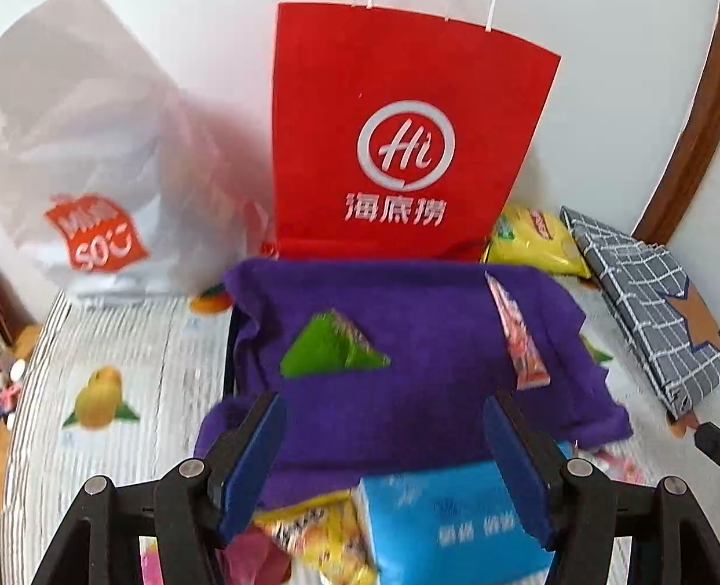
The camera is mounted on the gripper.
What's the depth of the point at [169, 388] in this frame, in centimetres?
Around 26.7 centimetres.
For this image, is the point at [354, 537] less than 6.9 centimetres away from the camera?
No.
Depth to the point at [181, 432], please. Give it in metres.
Around 0.242 metres.
